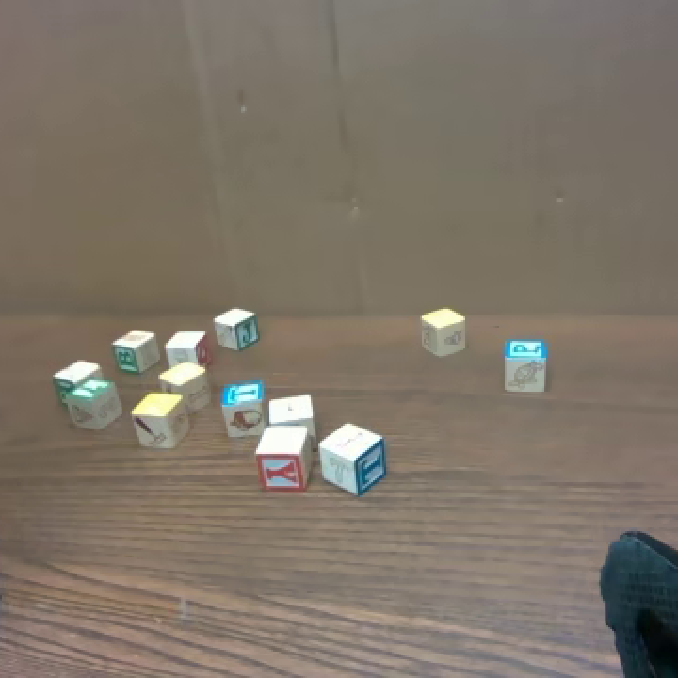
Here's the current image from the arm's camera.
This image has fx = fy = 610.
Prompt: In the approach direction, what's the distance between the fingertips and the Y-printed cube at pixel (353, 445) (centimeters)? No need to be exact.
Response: 25 centimeters

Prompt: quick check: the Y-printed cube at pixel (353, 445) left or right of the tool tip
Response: Right

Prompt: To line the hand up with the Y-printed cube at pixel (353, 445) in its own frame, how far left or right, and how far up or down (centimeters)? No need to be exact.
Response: 2 centimeters right; 15 centimeters down

